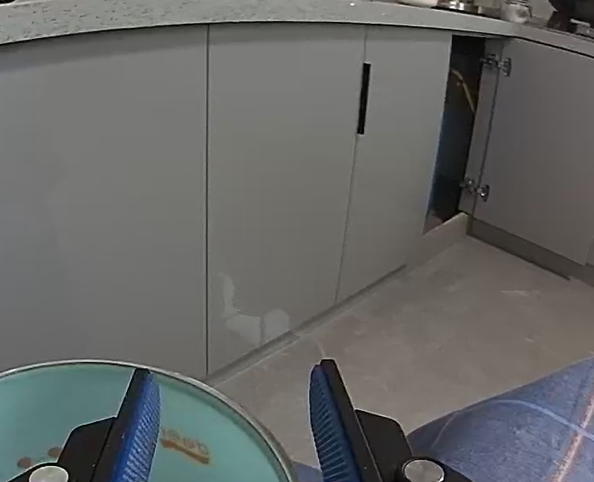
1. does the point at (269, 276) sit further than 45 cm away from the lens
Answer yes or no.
yes
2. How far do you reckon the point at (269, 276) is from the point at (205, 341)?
18.2 cm
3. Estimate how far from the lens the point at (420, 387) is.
115.5 cm
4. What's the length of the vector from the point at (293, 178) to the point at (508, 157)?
103.7 cm
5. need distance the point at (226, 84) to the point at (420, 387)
79.8 cm
